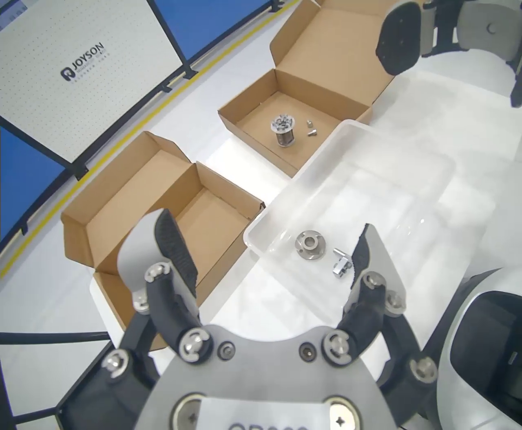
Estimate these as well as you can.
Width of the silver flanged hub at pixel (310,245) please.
The silver flanged hub at pixel (310,245) has a width of 5.5 centimeters.
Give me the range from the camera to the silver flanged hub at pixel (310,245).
The z-distance from the camera to the silver flanged hub at pixel (310,245) is 35.7 centimeters.
